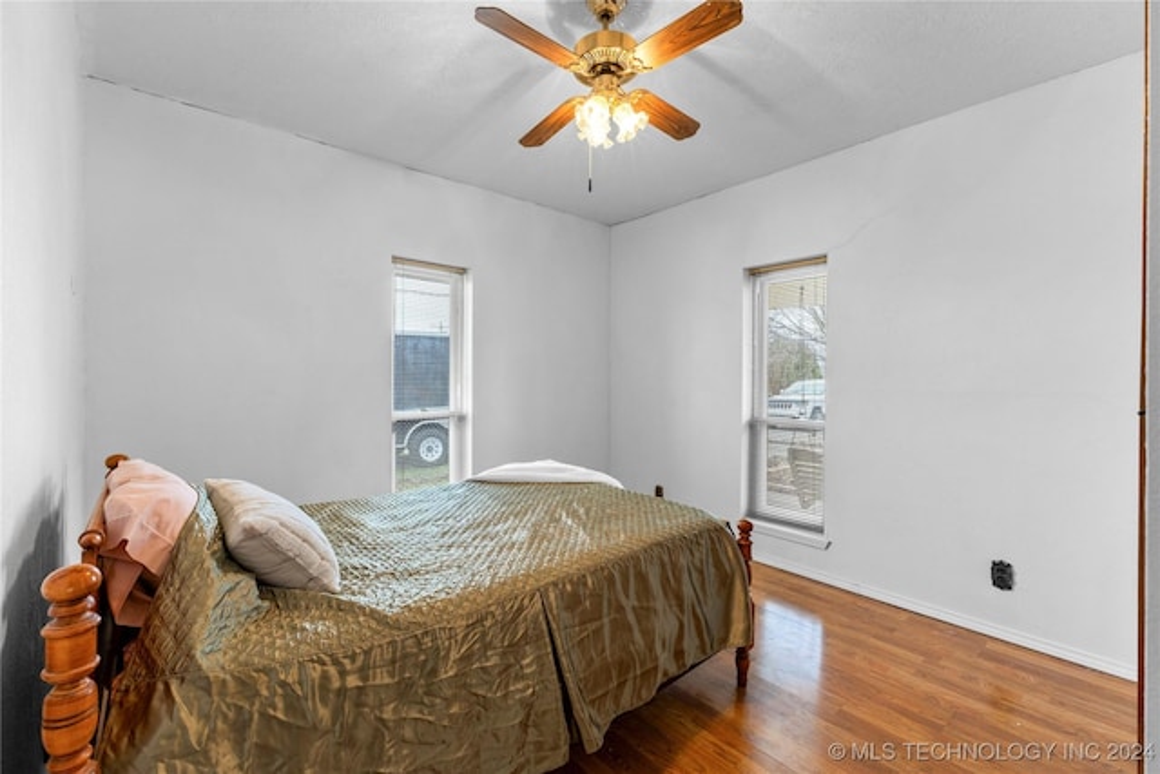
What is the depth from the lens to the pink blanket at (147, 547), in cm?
118.5
